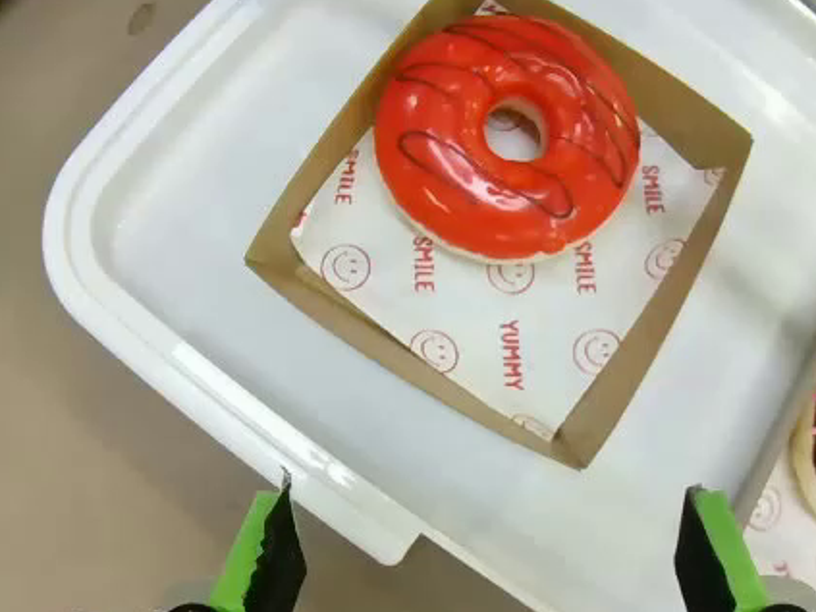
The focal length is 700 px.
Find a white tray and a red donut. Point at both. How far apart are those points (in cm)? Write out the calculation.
White tray: at (161, 199), depth ≈ 23.6 cm
Red donut: at (496, 209), depth ≈ 22.5 cm
Difference across the image ≈ 12.2 cm
Depth difference = 23.6 − 22.5 = 1.1 cm
Straight-line distance = √(difference across the image² + depth difference²) = √(12.2² + 1.1²) = 12.2 cm
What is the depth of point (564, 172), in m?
0.23
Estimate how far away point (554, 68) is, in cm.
22.9
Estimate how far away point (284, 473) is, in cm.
20.7
